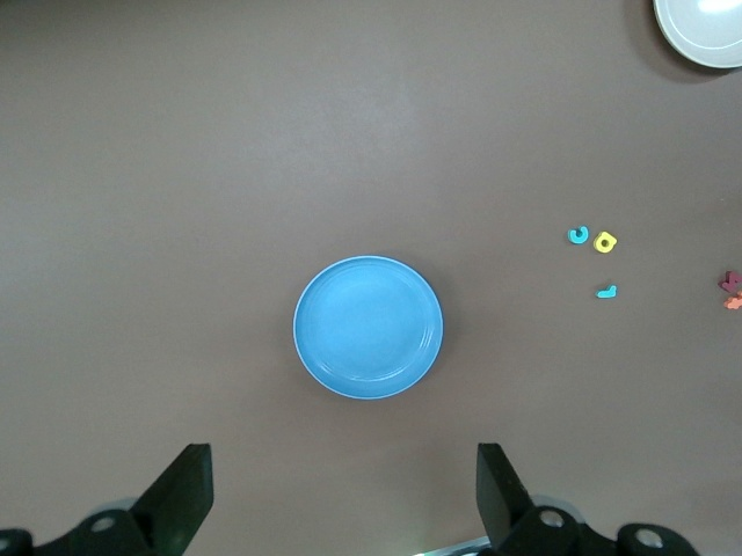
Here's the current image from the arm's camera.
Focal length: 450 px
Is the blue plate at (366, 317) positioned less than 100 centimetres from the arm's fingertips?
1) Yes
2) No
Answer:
1)
